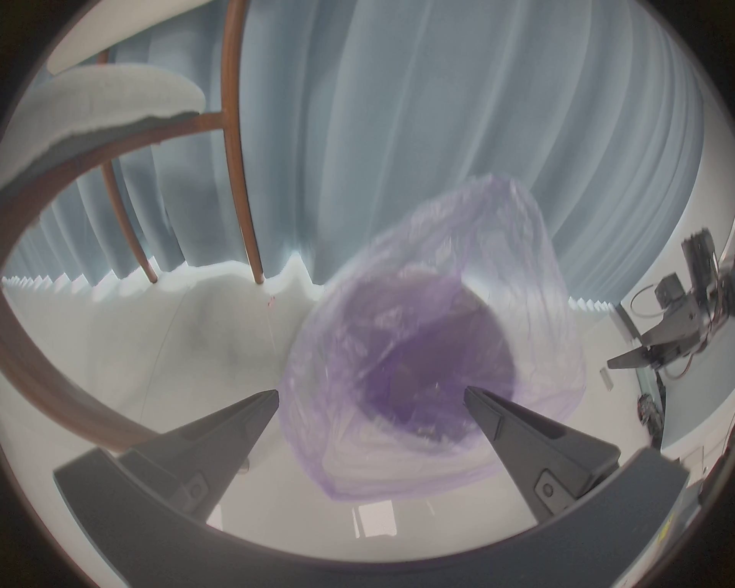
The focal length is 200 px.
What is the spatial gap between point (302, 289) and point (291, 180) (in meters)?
0.266

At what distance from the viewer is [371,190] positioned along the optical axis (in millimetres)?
386

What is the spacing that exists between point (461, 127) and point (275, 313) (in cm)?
52.5

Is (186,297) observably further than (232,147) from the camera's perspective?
Yes

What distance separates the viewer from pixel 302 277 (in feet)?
1.738

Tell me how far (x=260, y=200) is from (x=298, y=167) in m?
0.104

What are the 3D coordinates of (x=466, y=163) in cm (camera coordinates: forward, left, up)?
(28.1, -16.8, 22.2)

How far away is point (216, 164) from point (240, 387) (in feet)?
1.443

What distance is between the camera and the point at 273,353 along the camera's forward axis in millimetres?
380

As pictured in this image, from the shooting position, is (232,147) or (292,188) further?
(292,188)

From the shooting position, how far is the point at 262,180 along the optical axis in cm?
30.2

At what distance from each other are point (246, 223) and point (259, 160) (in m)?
0.122

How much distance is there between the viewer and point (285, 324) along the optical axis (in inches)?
16.84

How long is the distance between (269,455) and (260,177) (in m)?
0.473

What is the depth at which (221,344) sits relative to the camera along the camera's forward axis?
0.356m

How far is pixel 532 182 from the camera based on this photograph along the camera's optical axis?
307 mm

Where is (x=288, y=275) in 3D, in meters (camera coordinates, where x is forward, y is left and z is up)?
(0.521, 0.217, 0.051)

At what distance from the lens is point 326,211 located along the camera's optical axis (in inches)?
13.83

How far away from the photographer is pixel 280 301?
0.462 meters

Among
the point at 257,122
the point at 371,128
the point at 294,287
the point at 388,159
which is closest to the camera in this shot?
the point at 257,122

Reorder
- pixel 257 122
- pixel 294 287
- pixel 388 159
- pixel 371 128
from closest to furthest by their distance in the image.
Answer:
pixel 257 122
pixel 371 128
pixel 388 159
pixel 294 287

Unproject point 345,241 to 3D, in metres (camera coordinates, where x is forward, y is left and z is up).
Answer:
(0.443, 0.050, 0.118)
